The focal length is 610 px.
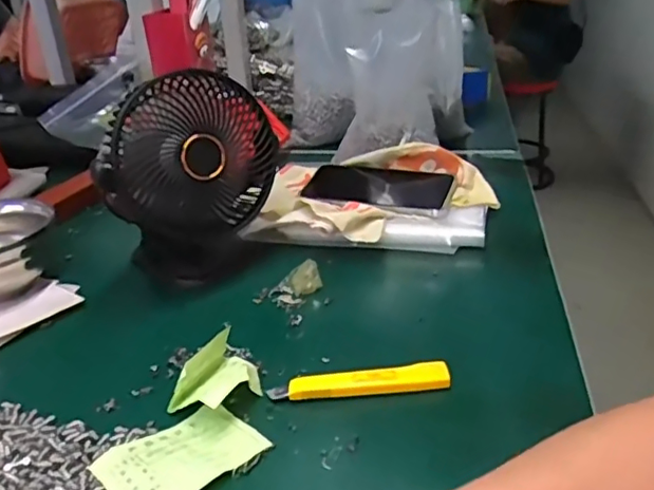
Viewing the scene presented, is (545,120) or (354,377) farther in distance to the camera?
(545,120)

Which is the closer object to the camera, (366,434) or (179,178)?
(366,434)

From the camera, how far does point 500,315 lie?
1.712 ft

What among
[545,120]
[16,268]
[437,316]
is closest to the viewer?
[437,316]

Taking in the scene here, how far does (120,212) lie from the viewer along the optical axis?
54.9cm

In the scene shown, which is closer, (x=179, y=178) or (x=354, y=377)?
(x=354, y=377)

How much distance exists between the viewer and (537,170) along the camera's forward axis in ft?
8.99

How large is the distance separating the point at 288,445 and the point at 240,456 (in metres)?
0.03

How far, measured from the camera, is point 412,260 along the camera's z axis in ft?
1.97

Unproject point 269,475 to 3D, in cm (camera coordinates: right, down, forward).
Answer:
(-3.5, 14.2, 37.8)

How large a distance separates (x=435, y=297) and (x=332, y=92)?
0.41m

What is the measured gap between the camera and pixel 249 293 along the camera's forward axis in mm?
570

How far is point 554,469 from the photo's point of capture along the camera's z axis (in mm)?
291

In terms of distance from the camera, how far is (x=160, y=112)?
1.818 ft

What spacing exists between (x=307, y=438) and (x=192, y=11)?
50.5 cm

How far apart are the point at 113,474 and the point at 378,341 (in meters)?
0.22

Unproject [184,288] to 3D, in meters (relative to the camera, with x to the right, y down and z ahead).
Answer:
(-0.134, 0.041, 0.584)

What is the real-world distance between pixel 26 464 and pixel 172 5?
1.686ft

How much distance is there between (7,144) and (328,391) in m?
0.80

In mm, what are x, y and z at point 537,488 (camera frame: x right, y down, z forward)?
(97, 113, 278)

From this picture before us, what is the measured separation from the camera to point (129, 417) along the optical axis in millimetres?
433

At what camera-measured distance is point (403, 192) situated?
2.431 ft

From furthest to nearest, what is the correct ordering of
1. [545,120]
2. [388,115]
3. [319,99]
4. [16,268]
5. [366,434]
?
[545,120]
[319,99]
[388,115]
[16,268]
[366,434]
